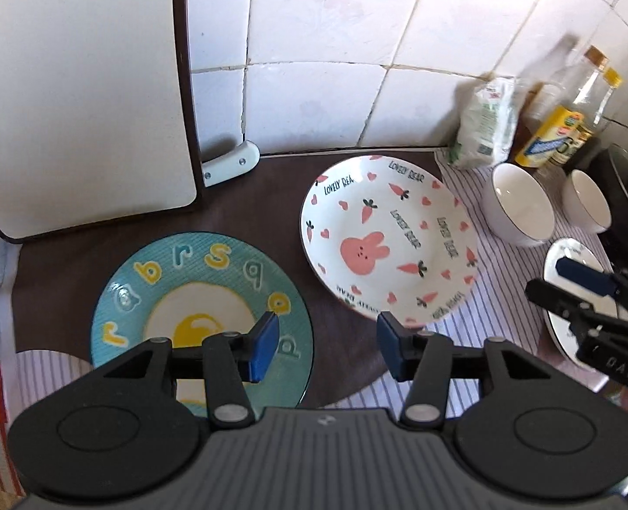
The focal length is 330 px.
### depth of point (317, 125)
about 0.363 m

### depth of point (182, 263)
about 0.292 m

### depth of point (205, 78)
about 0.261 m

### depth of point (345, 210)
about 0.353 m

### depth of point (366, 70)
about 0.301 m

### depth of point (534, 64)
about 0.310 m

